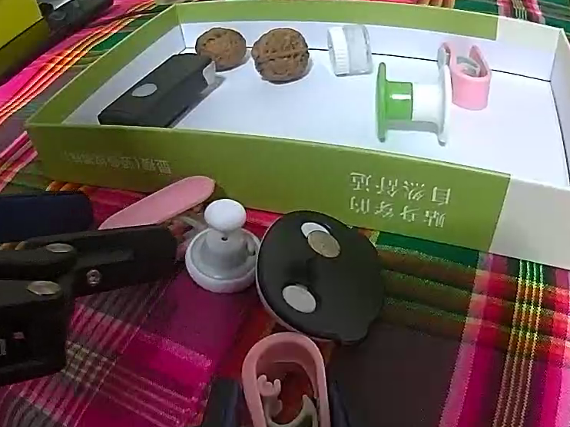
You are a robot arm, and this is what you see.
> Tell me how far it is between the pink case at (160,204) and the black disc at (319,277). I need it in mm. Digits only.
61
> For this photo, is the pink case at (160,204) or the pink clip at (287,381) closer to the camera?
pink clip
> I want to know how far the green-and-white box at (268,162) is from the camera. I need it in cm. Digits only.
15.6
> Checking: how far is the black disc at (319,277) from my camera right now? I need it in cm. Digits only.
13.5
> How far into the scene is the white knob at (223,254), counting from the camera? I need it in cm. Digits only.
14.4
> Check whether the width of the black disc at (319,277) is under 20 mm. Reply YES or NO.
NO
